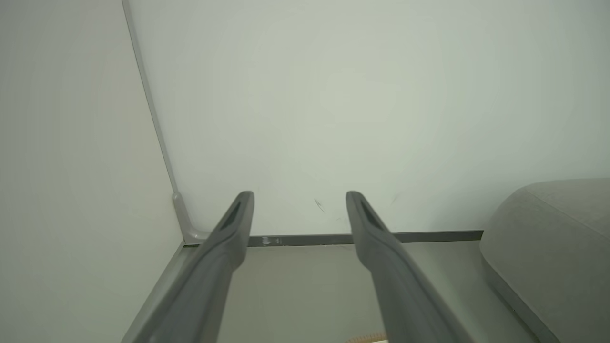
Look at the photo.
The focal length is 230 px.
(1) How far does the camera sit from pixel [137, 80]? Roughly is fine.
Solution: 25 inches
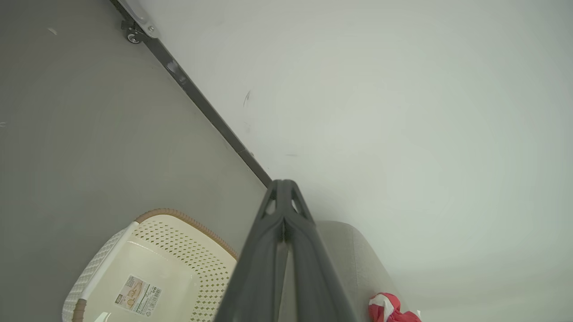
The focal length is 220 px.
(2) How far does the camera sit from pixel [389, 88]? Roughly is fine.
Solution: 26 inches
